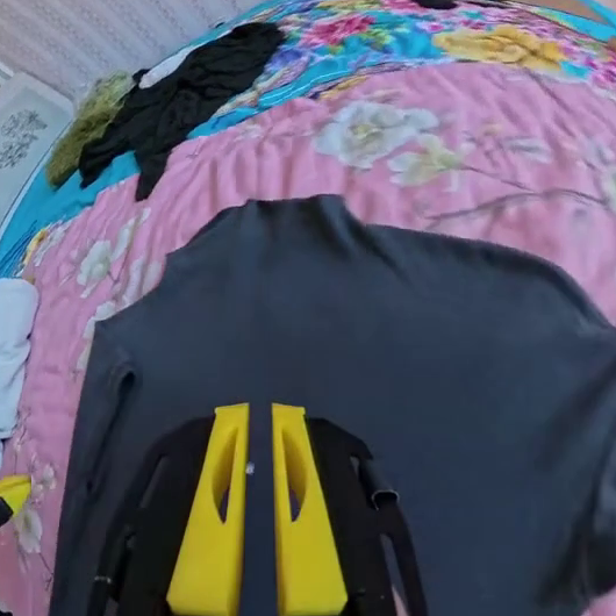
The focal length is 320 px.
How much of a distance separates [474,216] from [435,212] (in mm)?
27

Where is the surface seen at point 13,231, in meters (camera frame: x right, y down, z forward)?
(-0.944, -0.338, 0.817)

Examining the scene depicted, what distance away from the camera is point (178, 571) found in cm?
4.7

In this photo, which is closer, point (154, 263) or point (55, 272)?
point (154, 263)

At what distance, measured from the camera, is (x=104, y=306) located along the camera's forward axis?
1.143ft

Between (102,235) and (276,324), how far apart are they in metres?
0.36

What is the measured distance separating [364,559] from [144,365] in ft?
0.85

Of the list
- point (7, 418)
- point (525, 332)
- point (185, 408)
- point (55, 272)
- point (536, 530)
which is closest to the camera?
point (536, 530)

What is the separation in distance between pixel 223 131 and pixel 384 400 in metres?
0.42

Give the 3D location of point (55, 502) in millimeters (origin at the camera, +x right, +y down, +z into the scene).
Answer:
(-273, 192, 234)

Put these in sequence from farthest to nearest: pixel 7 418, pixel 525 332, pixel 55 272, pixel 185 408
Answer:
pixel 55 272
pixel 7 418
pixel 185 408
pixel 525 332

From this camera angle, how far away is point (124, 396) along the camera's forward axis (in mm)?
255

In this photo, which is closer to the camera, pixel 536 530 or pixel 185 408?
pixel 536 530

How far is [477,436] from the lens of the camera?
150 millimetres

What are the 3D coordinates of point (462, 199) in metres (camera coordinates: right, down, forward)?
(0.109, -0.082, 0.222)

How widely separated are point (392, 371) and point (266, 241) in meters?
0.14

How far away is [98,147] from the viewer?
0.60 m

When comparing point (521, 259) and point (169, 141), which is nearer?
point (521, 259)

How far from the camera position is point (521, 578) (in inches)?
4.11

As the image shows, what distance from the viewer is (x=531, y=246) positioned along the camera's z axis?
190 millimetres

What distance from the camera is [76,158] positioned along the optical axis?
74.0cm

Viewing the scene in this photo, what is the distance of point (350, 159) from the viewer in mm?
278

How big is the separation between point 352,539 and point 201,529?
35 millimetres
